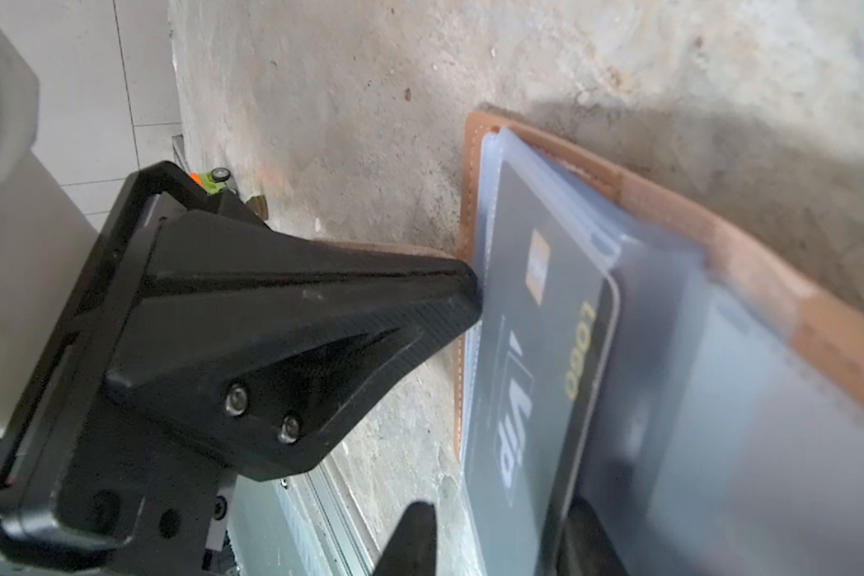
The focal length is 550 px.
### In this picture, the dark grey Vip card seen at [550, 292] is left of the gripper or right? Tell me briefly.
Right!

### Robot self-check: advance 2 inches in gripper direction; still short of the dark grey Vip card seen at [550, 292]? (Y/N)
N

### how much up/down does the arm need to go, in the gripper frame, to face the dark grey Vip card seen at [550, 292] straight on
Round it. Tell me briefly.
1 inch up.

